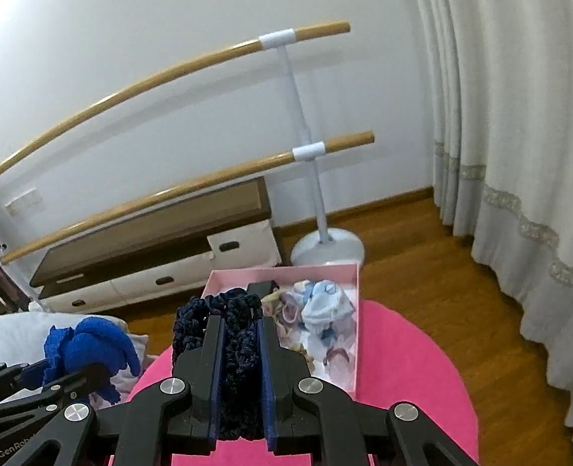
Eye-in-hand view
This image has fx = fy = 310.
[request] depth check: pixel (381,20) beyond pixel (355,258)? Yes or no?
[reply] no
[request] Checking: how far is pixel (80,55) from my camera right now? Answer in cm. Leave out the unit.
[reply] 95.6
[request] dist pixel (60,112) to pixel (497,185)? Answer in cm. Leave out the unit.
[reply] 190.3
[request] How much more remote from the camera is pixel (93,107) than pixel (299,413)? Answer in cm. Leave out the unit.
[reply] 88.8
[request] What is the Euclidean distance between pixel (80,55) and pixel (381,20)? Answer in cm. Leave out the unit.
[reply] 130.1
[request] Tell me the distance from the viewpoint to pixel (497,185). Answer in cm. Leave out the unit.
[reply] 102.4
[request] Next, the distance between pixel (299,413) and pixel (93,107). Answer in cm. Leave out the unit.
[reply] 127.1
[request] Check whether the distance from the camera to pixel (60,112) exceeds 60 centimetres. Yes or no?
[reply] yes
